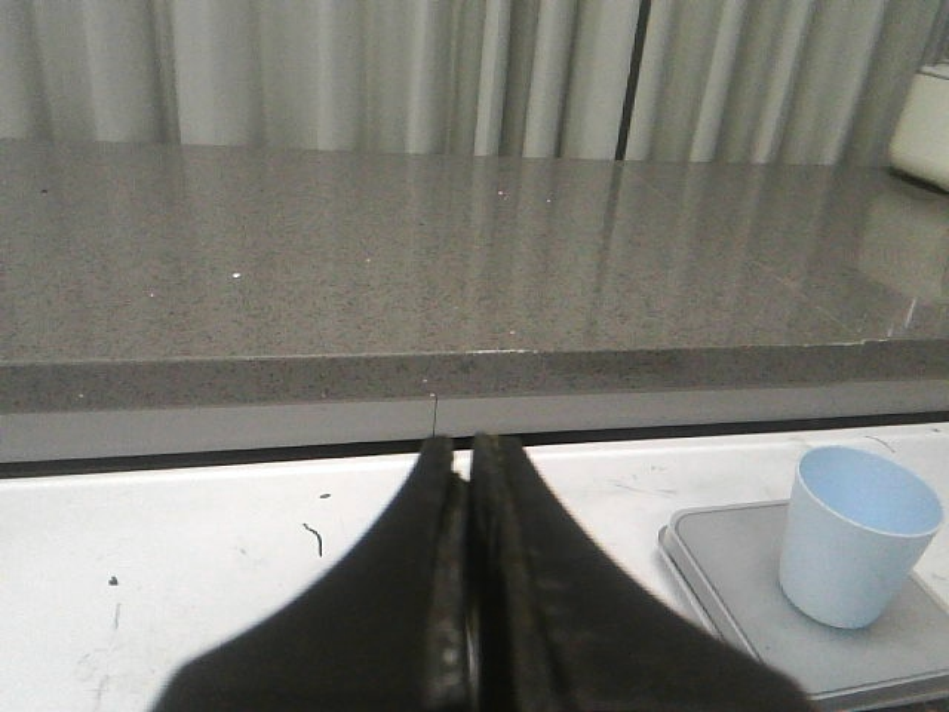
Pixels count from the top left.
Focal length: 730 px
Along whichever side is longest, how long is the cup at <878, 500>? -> 10 centimetres.
